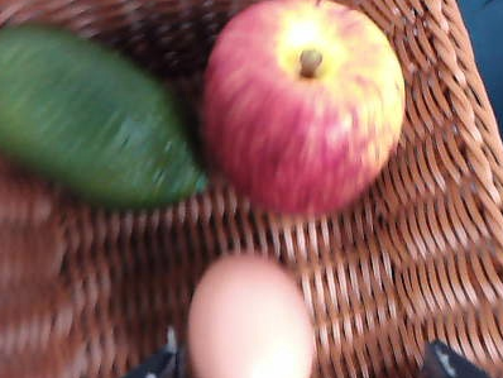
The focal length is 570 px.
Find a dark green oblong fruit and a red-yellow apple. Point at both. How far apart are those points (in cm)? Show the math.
Dark green oblong fruit: pixel (78, 116), depth ≈ 18.3 cm
Red-yellow apple: pixel (303, 103), depth ≈ 17.6 cm
Difference across the image ≈ 7.2 cm
Depth difference = 18.3 - 17.6 = 0.7 cm
Straight-line distance = sqrt(difference across the image^2 + depth difference^2) = sqrt(7.2^2 + 0.7^2) = 7.2 cm
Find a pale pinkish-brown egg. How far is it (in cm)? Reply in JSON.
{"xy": [253, 339], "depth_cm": 19.4}
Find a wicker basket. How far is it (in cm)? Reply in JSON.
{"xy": [458, 199], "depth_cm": 21.1}
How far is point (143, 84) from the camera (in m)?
0.193
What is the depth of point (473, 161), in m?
0.203
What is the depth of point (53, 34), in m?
0.188
